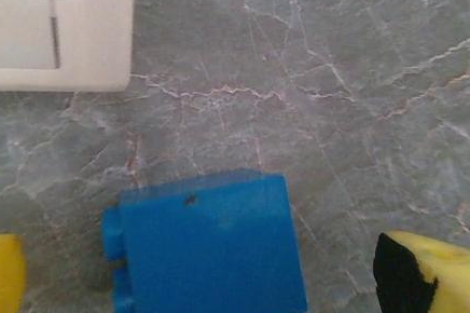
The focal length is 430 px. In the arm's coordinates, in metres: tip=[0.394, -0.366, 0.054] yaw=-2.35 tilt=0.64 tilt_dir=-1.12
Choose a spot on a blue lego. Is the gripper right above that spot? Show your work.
Blue lego: pixel (207, 243)
Spot straight below the gripper: (194, 255)
Offset right in the image ≈ 0.002 m
Offset up in the image ≈ 0.002 m
Image right, in the arm's axes = (cos(yaw), sin(yaw)) = (cos(-2.35), sin(-2.35)) = (-0.703, -0.711)
Image up, in the arm's axes = (-sin(yaw), cos(yaw)) = (0.711, -0.703)
Move = offset right × image right + offset up × image up = 0.002 × (-0.703, -0.711) + 0.002 × (0.711, -0.703) = (0.000, -0.003) m
Target = tip + move = (0.394, -0.366) + (0.000, -0.003) = (0.394, -0.369) m
Length of the move = √(0.000² + (-0.003)²) = 0.003 m
Lined up (within 0.02 m)? 0.003 < 0.02, so yes
